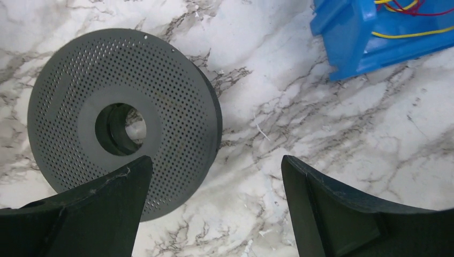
Is it a move to the right to line the TCP up with the dark grey perforated spool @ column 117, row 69?
Answer:
No.
What's the along-axis gap between the gripper tips and the blue bin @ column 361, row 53? Tell me briefly.
Answer:
0.096 m from the fingertips.
Quick one: depth of the dark grey perforated spool? Tell me briefly.
Answer:
It's 0.227 m away.
Operator check: the blue bin left or right of TCP? Tell me briefly.
Answer:
I'd say right.
